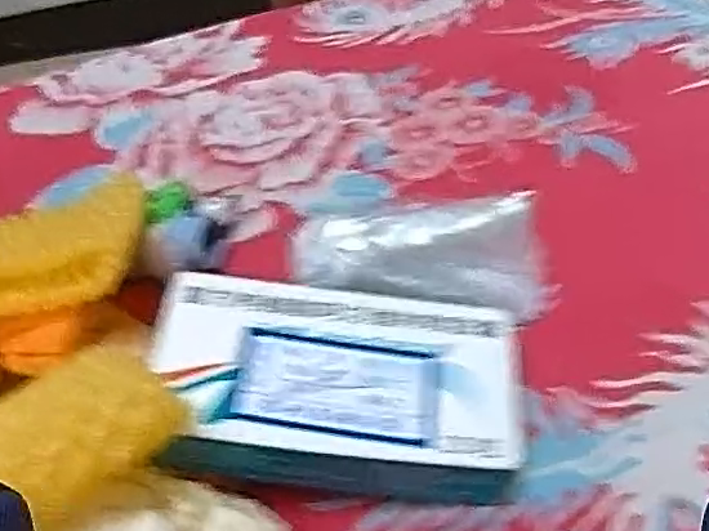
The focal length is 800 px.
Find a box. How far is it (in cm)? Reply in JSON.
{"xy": [380, 397], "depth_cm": 18.6}
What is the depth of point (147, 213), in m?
0.267
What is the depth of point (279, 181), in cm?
30.1
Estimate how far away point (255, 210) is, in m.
0.291
